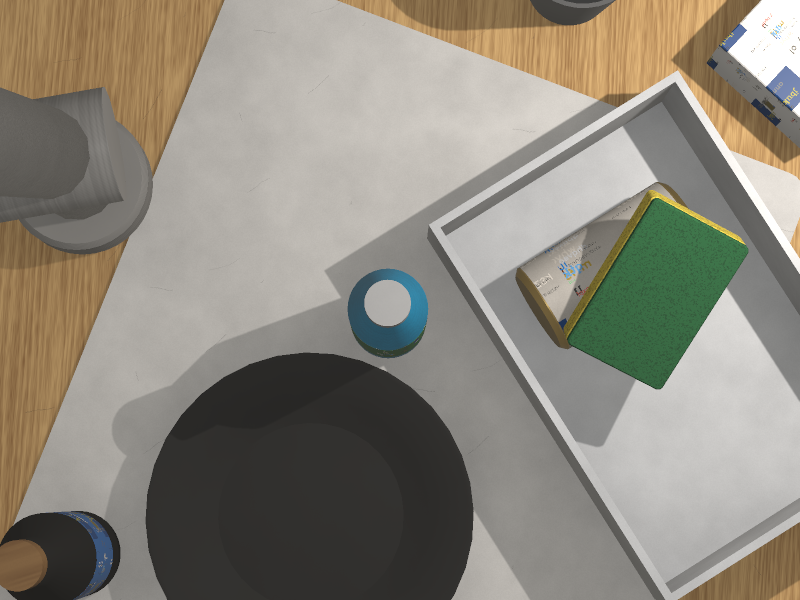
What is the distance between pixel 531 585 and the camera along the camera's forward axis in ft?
4.70

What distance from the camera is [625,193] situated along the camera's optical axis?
1456 mm

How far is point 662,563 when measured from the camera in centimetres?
143.2

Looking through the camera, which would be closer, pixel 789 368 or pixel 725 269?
pixel 725 269

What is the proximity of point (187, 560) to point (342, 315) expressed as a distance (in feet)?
0.67

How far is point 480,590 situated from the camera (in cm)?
143.3

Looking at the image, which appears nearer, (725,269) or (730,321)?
(725,269)

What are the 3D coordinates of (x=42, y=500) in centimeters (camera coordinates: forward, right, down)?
(143.8, -25.1, 14.1)

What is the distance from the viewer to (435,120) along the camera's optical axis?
146.4cm

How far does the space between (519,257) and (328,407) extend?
172 mm

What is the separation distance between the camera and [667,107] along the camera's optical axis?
4.776 ft

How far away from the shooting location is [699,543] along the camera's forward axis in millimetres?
1433

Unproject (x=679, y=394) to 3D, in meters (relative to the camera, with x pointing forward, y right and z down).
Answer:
(1.443, 0.197, 0.067)

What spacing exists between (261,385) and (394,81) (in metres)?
0.24

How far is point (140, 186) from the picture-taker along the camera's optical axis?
1.42 m

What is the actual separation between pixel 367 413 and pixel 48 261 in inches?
9.93
